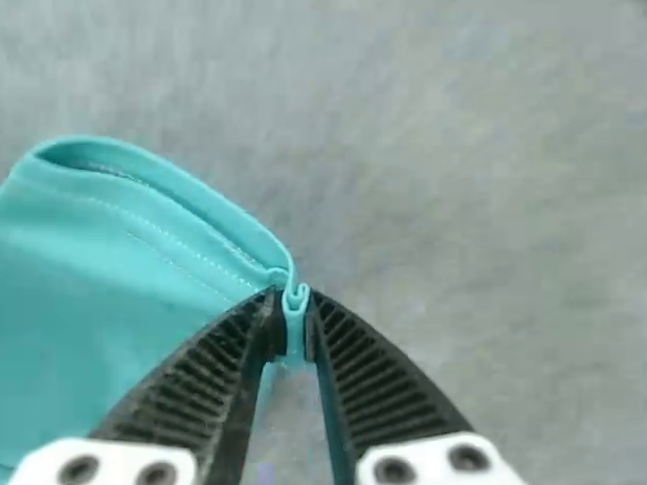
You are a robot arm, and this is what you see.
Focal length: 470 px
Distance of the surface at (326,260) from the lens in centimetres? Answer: About 27.5 centimetres from the camera.
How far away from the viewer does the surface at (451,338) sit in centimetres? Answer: About 29.3 centimetres.
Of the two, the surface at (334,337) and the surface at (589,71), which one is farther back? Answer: The surface at (589,71) is more distant.
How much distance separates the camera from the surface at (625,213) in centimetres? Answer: That's 31.1 centimetres.
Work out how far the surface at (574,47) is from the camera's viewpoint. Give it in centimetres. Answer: 29.6 centimetres, roughly.
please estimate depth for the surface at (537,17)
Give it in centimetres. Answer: I'd say 29.0 centimetres.
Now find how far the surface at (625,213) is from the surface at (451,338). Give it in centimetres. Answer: Straight line: 14.2 centimetres.
